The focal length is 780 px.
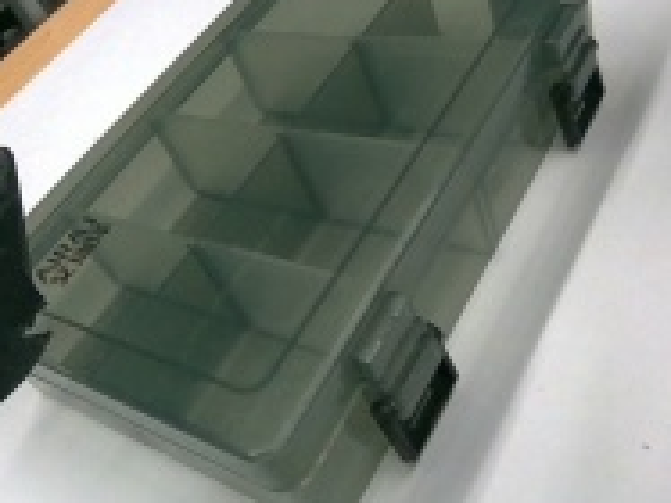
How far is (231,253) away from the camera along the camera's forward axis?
213mm

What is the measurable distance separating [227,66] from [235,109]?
0.056 ft

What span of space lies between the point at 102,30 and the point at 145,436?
0.986 feet

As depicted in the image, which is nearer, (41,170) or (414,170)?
(414,170)

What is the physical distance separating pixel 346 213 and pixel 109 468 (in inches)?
4.22

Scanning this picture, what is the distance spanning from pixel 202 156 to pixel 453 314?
112 millimetres

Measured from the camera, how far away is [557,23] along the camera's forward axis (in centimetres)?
23.5

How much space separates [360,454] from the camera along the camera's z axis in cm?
19.1

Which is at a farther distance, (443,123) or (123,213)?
(123,213)

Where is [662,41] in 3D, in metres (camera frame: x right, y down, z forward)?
(0.117, -0.075, 0.279)

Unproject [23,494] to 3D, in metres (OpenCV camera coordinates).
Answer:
(-0.095, 0.074, 0.237)

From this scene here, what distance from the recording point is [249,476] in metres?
0.168

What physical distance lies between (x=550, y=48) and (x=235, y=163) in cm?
11.1

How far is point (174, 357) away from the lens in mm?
187

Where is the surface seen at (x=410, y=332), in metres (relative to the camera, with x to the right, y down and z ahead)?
(0.018, 0.019, 0.187)

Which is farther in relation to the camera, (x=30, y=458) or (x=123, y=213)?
(x=123, y=213)

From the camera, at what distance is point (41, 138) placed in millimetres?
383

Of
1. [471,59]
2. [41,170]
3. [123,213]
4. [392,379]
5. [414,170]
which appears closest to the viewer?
[392,379]

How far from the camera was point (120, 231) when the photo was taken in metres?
0.236

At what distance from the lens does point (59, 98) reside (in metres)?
0.408

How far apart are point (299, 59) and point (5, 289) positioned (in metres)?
0.211

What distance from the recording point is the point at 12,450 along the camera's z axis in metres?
0.250

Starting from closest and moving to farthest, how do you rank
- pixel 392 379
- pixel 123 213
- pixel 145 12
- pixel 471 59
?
pixel 392 379, pixel 471 59, pixel 123 213, pixel 145 12
